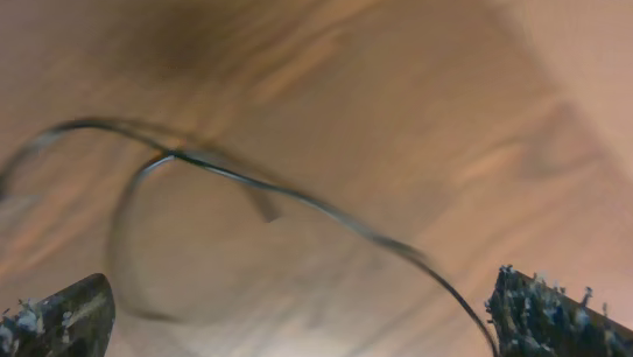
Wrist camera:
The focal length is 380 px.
> Which one's further back, point (166, 176) or point (501, 249)?
point (501, 249)
> For the log: distance between point (589, 57) and point (295, 183)? Write numbers in words.
thirty-two centimetres
> Pick the nearer of point (295, 183) and point (589, 57).
point (295, 183)
> What's the distance from my viewpoint to point (387, 174)? Write numbers in words.
thirty-five centimetres
> Please report the distance between the lens and point (55, 260). Write numbers in words.
twenty-eight centimetres
> distance from camera to point (571, 153)? Write numbers in words.
forty centimetres
> Measure the straight-line distance from point (387, 174) to point (55, 260). Write numbers in words.
twenty-eight centimetres
